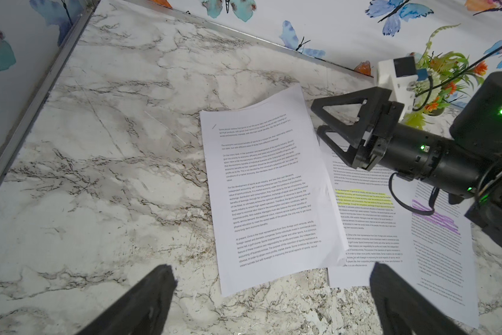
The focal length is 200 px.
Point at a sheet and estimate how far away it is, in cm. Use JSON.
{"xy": [277, 224], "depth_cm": 36.3}
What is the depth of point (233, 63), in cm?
45.0
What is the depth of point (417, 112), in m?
0.38
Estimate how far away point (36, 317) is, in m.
0.25
